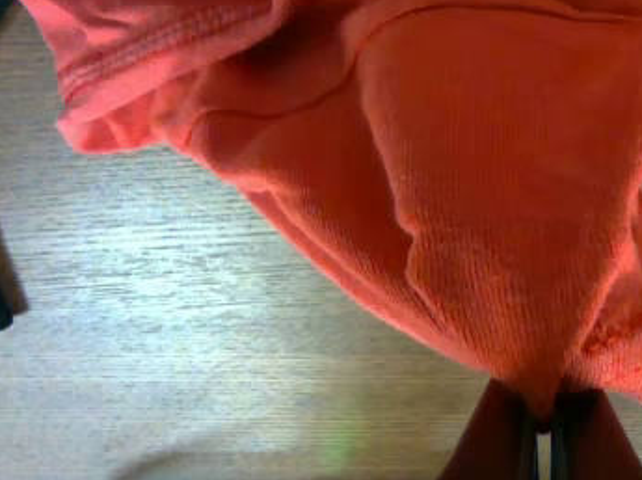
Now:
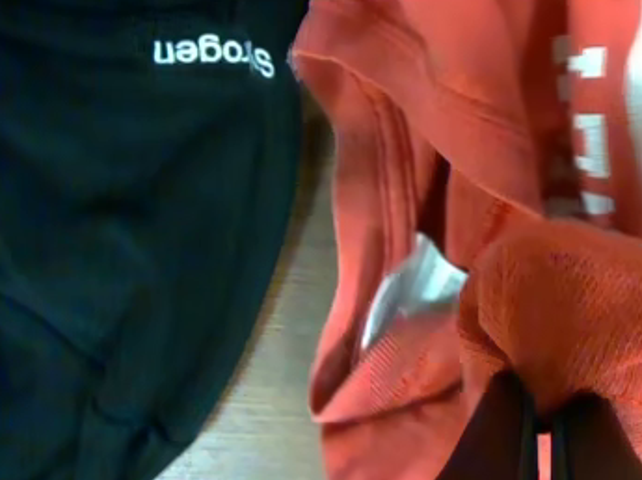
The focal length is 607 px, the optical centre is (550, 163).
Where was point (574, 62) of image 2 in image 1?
out of view
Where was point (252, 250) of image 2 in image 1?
out of view
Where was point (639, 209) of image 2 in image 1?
out of view
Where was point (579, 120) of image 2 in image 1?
out of view
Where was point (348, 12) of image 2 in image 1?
out of view
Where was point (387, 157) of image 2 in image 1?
out of view
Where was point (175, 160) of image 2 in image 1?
out of view
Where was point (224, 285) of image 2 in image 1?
out of view
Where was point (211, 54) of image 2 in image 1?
out of view
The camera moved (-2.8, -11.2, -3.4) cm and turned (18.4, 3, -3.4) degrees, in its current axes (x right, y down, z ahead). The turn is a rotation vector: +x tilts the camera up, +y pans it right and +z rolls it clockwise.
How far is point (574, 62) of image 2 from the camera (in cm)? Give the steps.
Match in image 1: out of view, so can't triangulate
Depth by eye ≈ 18.2 cm
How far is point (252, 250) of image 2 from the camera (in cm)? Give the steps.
Match in image 1: out of view, so can't triangulate
Depth by eye ≈ 20.4 cm
